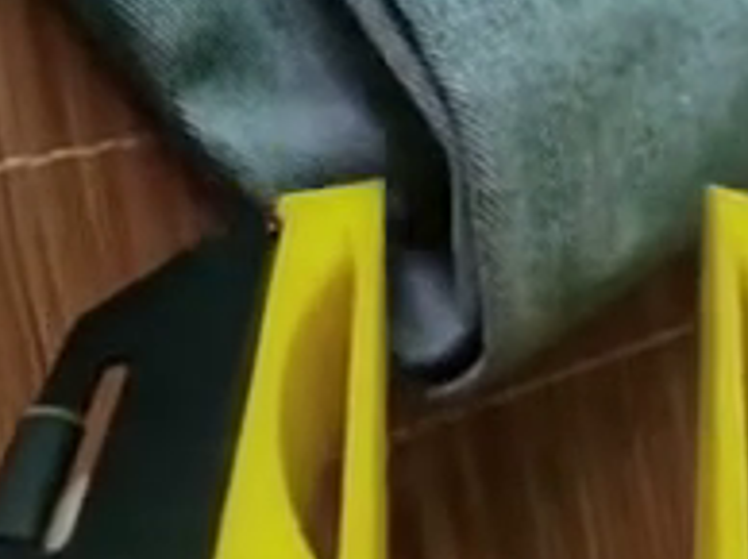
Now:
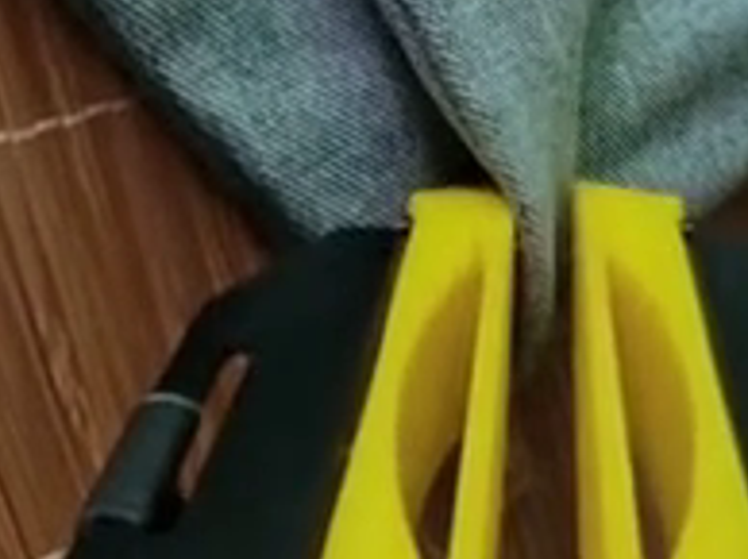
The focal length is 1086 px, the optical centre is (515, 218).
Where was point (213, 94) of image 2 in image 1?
[222, 129]
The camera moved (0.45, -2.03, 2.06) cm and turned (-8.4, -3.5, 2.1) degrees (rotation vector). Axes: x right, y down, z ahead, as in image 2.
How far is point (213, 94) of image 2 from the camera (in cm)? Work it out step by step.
Same point in image 1: (222, 129)
Lens distortion: too large to triangulate
Depth by eye ≈ 16.2 cm
